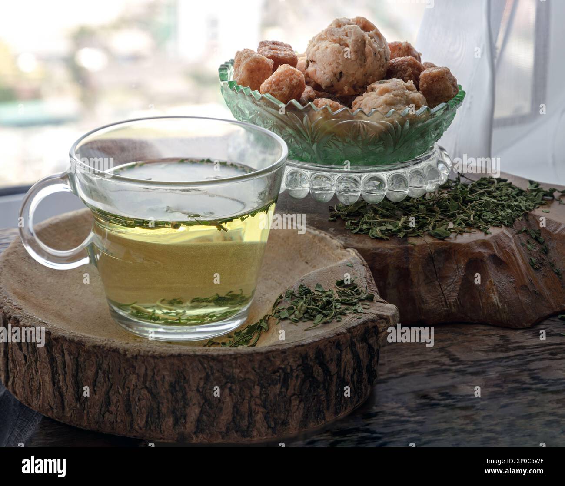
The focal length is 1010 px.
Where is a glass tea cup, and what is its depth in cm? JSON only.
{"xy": [171, 220], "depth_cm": 44.6}
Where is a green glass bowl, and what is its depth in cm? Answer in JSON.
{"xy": [340, 127], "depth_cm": 54.6}
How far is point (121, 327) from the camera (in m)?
0.483
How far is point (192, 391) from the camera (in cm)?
43.5
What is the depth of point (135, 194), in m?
0.442
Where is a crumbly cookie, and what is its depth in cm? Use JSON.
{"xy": [347, 56], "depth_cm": 55.8}
